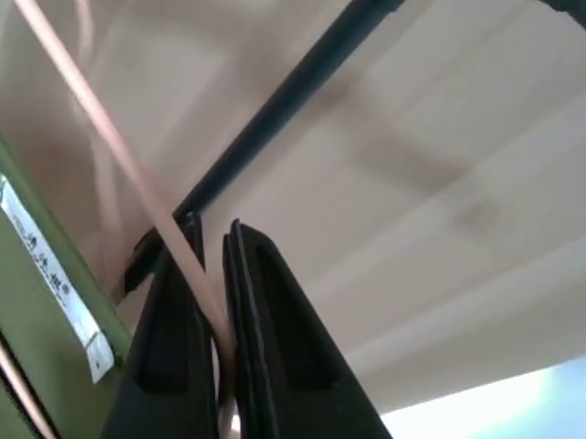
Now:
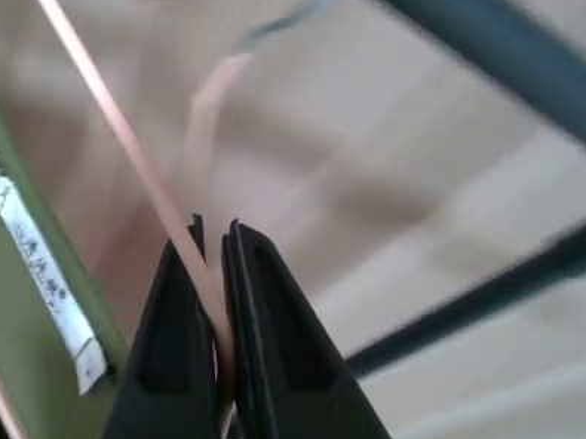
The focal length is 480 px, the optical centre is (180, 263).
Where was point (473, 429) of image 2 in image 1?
[412, 358]
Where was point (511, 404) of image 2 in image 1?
[446, 328]
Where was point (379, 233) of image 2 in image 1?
[300, 114]
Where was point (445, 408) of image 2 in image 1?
[385, 335]
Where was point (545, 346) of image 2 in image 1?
[475, 258]
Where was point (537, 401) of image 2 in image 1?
[471, 323]
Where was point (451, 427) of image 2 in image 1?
[391, 357]
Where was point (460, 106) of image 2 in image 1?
out of view
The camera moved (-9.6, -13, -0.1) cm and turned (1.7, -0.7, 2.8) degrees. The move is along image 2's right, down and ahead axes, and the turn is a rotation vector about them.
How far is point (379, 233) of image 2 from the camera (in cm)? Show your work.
Same point in image 1: (300, 114)
Lens distortion: small
Corrected for the turn = (300, 114) rotated by (-1.7, 0.7, -2.8) degrees = (298, 123)
Disparity in y = 123 - 233 = -110 px
Pixels from centre = 123 - 263 = -140 px
Depth = (focal length * move down - pixels from centre * move ahead) / disparity = (480 * (-13) - (-140) * (-0.1)) / (-110) = (-6240 - 14) / (-110) = -6254 / (-110) = 56.9 cm
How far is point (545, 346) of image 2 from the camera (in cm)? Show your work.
Same point in image 1: (475, 258)
Lens distortion: too large to triangulate
Depth ≈ 69.7 cm
